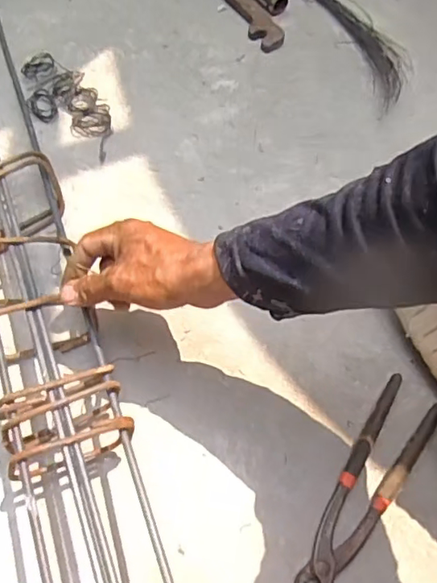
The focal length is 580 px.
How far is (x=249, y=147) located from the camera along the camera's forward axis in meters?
0.697

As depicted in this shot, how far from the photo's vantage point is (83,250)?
0.503 m

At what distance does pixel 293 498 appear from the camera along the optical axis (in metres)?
0.528

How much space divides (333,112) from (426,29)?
0.199m

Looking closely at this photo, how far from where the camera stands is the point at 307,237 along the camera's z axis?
1.254ft

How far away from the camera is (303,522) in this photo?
0.520 m

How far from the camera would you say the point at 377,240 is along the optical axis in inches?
13.81

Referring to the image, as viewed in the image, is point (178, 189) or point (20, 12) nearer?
point (178, 189)

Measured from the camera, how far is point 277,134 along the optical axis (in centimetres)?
71.0

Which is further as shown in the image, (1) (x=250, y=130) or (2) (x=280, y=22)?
(2) (x=280, y=22)

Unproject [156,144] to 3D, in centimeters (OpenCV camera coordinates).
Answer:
(-7.4, -17.3, 68.5)

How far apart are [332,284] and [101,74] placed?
481mm

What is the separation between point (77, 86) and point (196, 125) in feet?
0.497

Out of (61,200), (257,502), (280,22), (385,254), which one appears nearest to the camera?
(385,254)

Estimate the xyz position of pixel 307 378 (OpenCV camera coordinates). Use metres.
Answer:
(0.088, 0.087, 0.579)

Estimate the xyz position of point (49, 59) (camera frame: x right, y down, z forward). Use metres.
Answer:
(-0.211, -0.287, 0.715)

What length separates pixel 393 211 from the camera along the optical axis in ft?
1.130

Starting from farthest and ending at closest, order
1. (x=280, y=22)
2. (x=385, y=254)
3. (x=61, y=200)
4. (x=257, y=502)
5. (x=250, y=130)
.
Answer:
(x=280, y=22) > (x=250, y=130) > (x=61, y=200) > (x=257, y=502) > (x=385, y=254)

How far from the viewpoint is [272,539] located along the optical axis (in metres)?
0.507

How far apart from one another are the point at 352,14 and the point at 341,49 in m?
0.073

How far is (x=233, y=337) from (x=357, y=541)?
0.705ft

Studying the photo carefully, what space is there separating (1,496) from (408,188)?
0.406m

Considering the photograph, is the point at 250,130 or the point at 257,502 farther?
the point at 250,130
